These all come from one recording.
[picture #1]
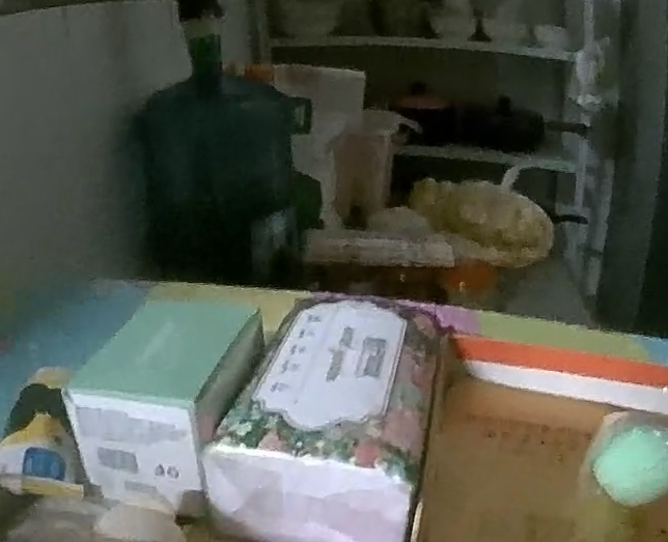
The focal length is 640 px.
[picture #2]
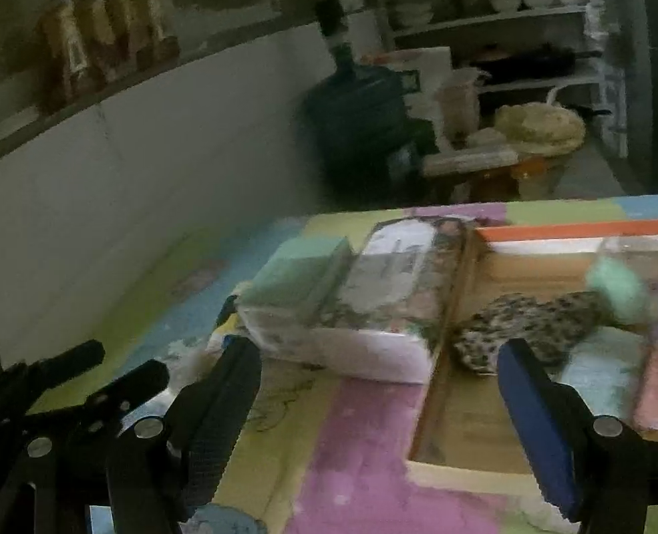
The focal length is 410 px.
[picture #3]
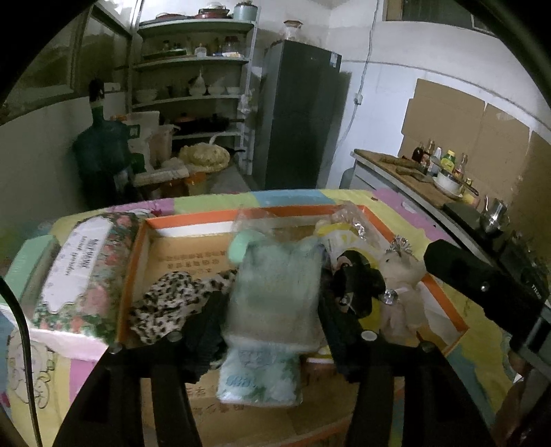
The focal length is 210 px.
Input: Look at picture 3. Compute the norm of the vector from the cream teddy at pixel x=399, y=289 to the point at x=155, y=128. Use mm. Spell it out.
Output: One thousand two hundred eighty-seven millimetres.
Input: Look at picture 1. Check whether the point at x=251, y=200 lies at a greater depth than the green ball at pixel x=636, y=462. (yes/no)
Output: Yes.
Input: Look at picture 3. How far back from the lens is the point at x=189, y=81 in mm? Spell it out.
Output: One thousand three hundred sixty millimetres.
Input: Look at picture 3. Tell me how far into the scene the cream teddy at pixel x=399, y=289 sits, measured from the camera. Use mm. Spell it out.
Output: One hundred fifty-nine millimetres.
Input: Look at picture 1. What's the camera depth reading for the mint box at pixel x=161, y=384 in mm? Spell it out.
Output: Two hundred fifty-eight millimetres.
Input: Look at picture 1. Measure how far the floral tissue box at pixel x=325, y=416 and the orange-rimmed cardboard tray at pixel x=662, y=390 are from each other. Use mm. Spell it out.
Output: Two hundred twenty-five millimetres.
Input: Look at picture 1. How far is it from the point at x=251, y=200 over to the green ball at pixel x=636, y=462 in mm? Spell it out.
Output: Eight hundred fifty-six millimetres.
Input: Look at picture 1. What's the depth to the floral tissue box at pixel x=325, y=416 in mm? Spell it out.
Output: Two hundred fifty-one millimetres.
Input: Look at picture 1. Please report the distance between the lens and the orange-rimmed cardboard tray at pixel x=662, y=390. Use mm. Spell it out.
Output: Three hundred forty-six millimetres.
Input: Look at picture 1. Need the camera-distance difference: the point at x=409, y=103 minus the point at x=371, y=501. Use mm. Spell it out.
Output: One thousand seven hundred eighty-five millimetres.
